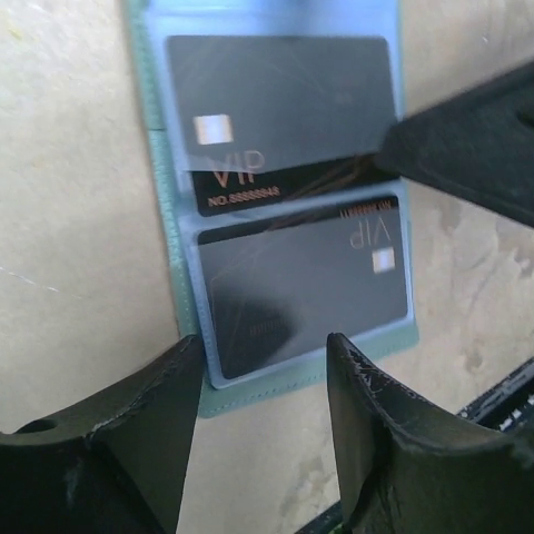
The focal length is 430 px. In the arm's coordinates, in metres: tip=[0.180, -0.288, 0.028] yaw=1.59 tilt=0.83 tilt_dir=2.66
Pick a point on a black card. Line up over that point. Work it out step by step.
Black card: pixel (296, 278)
Going straight down, the gripper lands at: (252, 336)
Gap right in the picture ≈ 0.017 m
Gap up in the picture ≈ 0.021 m
Picture right, in the arm's axes = (cos(yaw), sin(yaw)) = (cos(1.59), sin(1.59)) = (-0.019, 1.000)
Picture up, in the arm's axes = (-sin(yaw), cos(yaw)) = (-1.000, -0.019)
Move = gap right × picture right + gap up × picture up = 0.017 × (-0.019, 1.000) + 0.021 × (-1.000, -0.019) = (-0.021, 0.017) m
New position = tip + move = (0.180, -0.288) + (-0.021, 0.017) = (0.159, -0.271) m
Distance to move = √((-0.021)² + 0.017²) = 0.027 m
Lined up to begin with (within 0.02 m)? 0.027 ≥ 0.02, so no
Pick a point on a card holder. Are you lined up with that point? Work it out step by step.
Card holder: pixel (272, 102)
Going straight down, the gripper lands at: (252, 336)
Gap right in the picture ≈ 0.007 m
Gap up in the picture ≈ 0.082 m
Picture right, in the arm's axes = (cos(yaw), sin(yaw)) = (cos(1.59), sin(1.59)) = (-0.019, 1.000)
Picture up, in the arm's axes = (-sin(yaw), cos(yaw)) = (-1.000, -0.019)
Move = gap right × picture right + gap up × picture up = 0.007 × (-0.019, 1.000) + 0.082 × (-1.000, -0.019) = (-0.082, 0.005) m
New position = tip + move = (0.180, -0.288) + (-0.082, 0.005) = (0.098, -0.283) m
Distance to move = √((-0.082)² + 0.005²) = 0.082 m
Lined up (within 0.02 m)? 0.082 ≥ 0.02, so no
